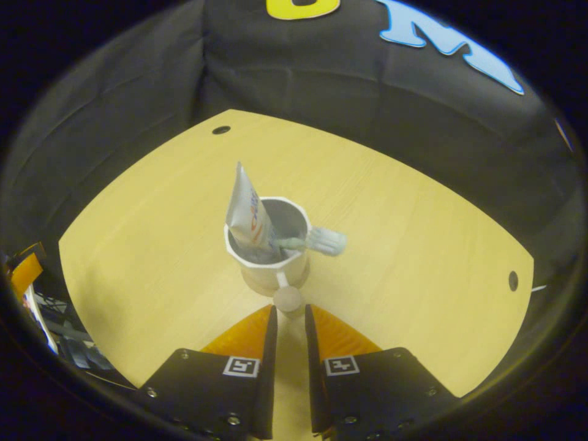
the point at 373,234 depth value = 29cm
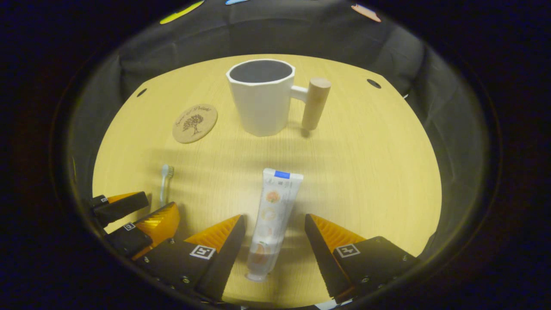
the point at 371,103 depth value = 25cm
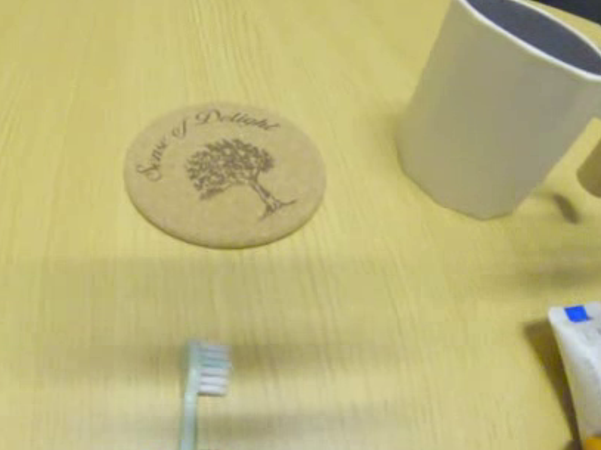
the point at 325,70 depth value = 30cm
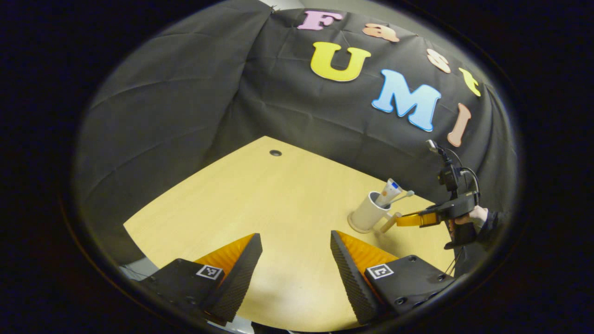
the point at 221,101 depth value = 82cm
